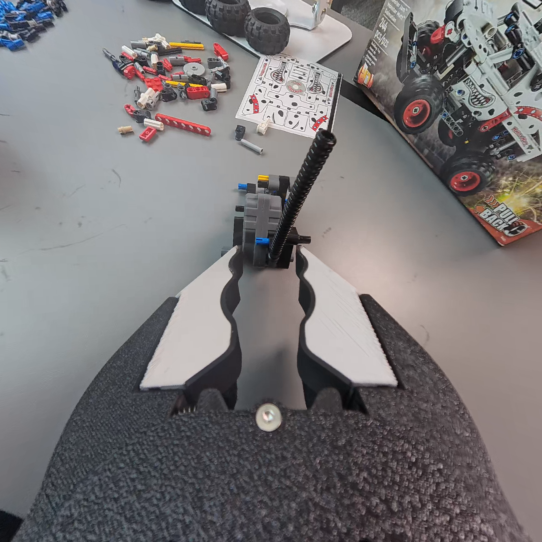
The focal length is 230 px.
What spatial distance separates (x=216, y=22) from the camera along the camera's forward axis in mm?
280

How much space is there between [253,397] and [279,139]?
9.53 inches

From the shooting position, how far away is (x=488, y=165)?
0.202m

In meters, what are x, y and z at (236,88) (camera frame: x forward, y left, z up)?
(0.262, 0.039, 0.211)

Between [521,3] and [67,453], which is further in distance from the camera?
[521,3]

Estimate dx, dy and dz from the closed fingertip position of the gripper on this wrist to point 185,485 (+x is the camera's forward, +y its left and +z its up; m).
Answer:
(-0.111, 0.016, -0.054)

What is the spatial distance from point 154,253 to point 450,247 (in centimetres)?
26.4

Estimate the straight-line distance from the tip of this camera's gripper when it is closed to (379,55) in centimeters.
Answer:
27.0

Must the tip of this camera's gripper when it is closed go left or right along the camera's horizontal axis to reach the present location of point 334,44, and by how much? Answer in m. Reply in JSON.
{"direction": "right", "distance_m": 0.088}

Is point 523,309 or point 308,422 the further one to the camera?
point 523,309

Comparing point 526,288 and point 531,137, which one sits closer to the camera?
point 531,137

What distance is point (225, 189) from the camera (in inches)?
8.20

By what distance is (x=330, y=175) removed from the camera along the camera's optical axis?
231mm

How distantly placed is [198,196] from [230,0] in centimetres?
28.7

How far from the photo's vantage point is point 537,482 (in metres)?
0.151

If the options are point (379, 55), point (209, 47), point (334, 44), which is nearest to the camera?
point (379, 55)

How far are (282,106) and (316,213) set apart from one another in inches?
5.80

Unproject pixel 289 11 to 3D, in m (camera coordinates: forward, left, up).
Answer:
(0.326, -0.026, 0.372)

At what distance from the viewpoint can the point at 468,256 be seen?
0.703 feet

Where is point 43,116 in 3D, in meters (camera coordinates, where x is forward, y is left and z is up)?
(0.212, 0.213, 0.145)

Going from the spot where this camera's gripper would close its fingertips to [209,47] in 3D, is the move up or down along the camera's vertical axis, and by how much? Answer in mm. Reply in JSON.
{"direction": "up", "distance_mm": 265}

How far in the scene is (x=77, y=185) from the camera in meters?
0.191

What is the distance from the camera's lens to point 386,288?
0.627 ft

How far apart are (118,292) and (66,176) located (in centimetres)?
11.9

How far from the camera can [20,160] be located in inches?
7.58

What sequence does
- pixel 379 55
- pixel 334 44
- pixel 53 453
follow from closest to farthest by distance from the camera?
pixel 53 453
pixel 379 55
pixel 334 44

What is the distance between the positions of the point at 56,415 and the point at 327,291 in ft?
0.562
